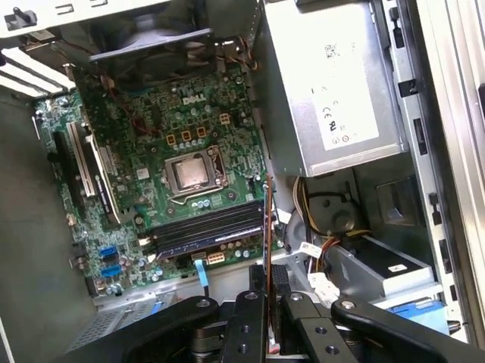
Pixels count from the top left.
(1) What's the actual width across the processor socket at (195, 173), in millimetres? Roughly is fine. Leave out the unit.
Solution: 68
(2) What's the camera depth reading for the processor socket at (195, 173), in millimetres? Roughly is fine. Leave out the unit.
Solution: 354
